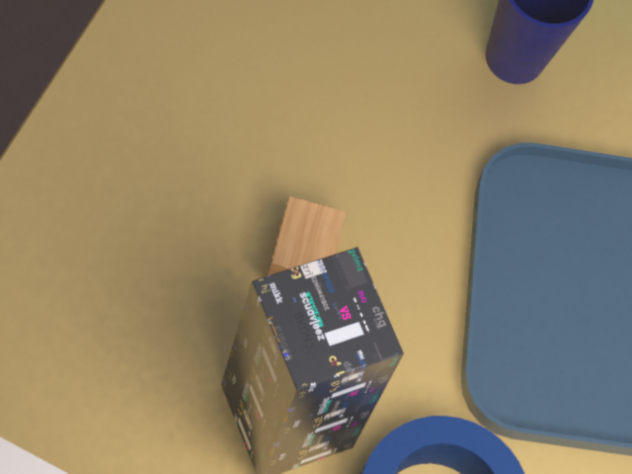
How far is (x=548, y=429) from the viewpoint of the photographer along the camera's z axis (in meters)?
1.348

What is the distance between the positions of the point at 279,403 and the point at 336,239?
198mm

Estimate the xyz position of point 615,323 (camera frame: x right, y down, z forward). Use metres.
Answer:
(0.214, 0.062, 1.387)

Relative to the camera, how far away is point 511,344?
1.369 meters

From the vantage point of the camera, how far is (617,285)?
139.8 centimetres

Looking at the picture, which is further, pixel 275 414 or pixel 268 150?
pixel 268 150

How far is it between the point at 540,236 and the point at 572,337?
0.260 ft

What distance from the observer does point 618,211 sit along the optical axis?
1.422 m

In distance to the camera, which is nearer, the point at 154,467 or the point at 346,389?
the point at 346,389

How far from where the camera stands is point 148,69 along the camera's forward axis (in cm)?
141.7

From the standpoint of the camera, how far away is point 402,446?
128.0 cm

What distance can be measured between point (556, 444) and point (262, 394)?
0.242 m

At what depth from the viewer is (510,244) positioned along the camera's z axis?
1399 mm

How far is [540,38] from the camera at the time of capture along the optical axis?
1.373m

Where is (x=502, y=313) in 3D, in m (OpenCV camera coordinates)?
(0.132, 0.054, 1.377)

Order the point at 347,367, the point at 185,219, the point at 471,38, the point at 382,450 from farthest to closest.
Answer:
the point at 471,38, the point at 185,219, the point at 382,450, the point at 347,367

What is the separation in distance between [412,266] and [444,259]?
0.025 meters
